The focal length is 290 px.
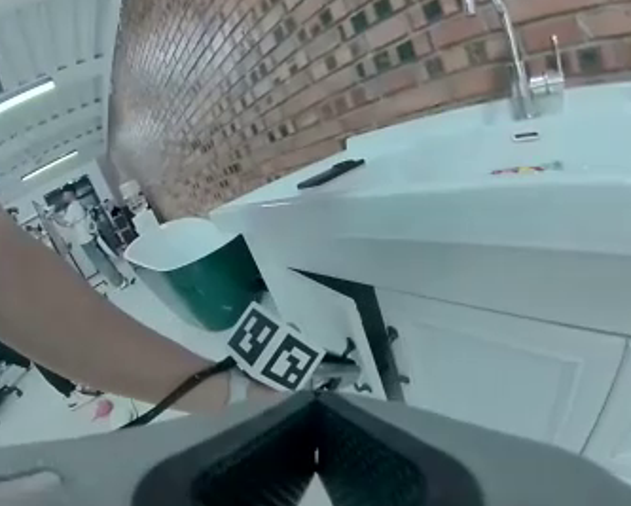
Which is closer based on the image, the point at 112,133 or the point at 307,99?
the point at 307,99

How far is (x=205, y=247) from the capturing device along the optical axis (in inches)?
78.59

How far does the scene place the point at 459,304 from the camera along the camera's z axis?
288mm

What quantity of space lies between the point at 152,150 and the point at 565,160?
10.099 feet

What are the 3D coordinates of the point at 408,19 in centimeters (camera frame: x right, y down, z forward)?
(21.3, -53.9, 54.0)

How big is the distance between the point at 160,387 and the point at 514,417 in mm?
415

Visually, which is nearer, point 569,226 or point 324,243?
point 569,226

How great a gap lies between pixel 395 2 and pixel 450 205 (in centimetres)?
65.3

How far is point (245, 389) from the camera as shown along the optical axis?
28.3 cm

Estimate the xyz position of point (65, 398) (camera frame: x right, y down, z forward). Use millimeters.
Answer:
(-1814, 1058, 1568)

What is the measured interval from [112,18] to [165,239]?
206.1cm

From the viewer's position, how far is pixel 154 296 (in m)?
2.84

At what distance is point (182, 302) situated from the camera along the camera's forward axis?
1.69 metres

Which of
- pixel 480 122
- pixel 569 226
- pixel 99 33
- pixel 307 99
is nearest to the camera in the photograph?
pixel 569 226

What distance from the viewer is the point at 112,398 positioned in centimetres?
142.9

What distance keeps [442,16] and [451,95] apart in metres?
0.18

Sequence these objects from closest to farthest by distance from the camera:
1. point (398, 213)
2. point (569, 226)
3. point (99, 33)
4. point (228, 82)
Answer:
point (569, 226)
point (398, 213)
point (228, 82)
point (99, 33)

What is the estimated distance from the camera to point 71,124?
378.3cm

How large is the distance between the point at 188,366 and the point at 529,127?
24.83 inches

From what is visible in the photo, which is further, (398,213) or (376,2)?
(376,2)

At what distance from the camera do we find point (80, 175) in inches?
176.23

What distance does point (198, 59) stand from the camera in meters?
1.22

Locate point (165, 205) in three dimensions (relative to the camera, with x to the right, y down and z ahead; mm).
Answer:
(-1771, -559, 3165)
